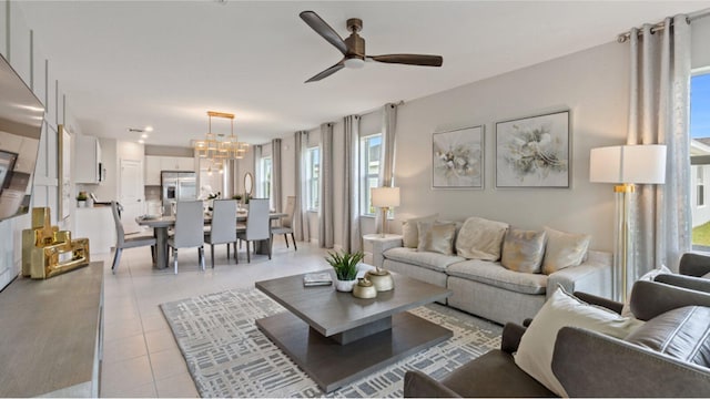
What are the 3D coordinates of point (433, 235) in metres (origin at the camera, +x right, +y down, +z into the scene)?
(0.93, 0.43, 3.88)

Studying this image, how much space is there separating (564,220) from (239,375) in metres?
3.25

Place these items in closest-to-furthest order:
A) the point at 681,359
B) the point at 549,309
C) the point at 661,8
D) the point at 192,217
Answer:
the point at 681,359 → the point at 549,309 → the point at 661,8 → the point at 192,217

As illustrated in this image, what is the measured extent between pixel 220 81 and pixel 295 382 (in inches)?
136

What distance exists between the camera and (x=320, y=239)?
6750 mm

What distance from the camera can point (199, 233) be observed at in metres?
4.89

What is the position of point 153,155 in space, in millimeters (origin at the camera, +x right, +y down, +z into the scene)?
(-5867, -1277, 9547)

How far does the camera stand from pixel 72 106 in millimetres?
5082

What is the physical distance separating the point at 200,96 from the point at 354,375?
422 cm

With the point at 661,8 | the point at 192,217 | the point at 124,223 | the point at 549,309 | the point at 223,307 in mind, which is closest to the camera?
the point at 549,309

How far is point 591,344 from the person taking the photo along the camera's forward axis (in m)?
0.96

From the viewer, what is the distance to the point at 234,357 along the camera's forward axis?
7.68ft

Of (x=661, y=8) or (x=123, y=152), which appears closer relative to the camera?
(x=661, y=8)

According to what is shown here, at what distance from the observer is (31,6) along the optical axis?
233 cm

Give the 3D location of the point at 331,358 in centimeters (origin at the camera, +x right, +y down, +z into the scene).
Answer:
(-16, 106, 219)

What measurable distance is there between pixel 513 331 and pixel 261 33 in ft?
9.30

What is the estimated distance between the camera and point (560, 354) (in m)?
1.02

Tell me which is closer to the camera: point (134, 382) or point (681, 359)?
point (681, 359)

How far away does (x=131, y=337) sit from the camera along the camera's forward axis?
8.70ft

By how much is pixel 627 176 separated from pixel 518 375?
79.1 inches

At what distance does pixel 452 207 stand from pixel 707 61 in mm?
2620

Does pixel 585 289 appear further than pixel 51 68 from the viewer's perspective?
No

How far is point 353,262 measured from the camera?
254 centimetres
